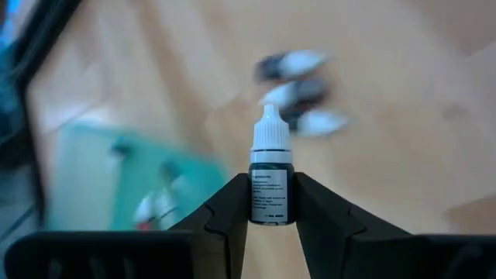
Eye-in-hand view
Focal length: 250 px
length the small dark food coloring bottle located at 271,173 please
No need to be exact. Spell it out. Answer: Five centimetres.
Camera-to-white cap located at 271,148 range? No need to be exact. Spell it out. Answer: Ten centimetres.
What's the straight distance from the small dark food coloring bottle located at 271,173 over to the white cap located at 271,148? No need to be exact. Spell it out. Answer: One centimetre.
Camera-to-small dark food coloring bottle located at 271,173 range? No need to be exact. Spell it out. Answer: Ten centimetres.
